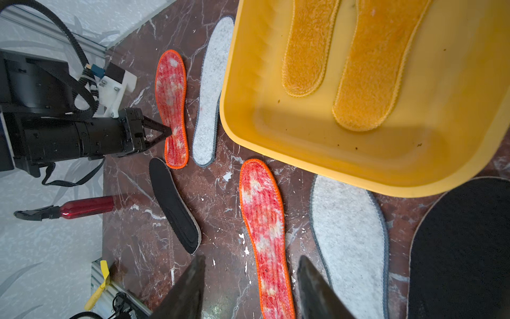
fingers-to-yellow insole at pixel (388, 19) vertical offset, tool frame (millimeters; positive means down): -129
the yellow insole at pixel (388, 19) offset left or right of the jaws (millimeters; positive means right): 149
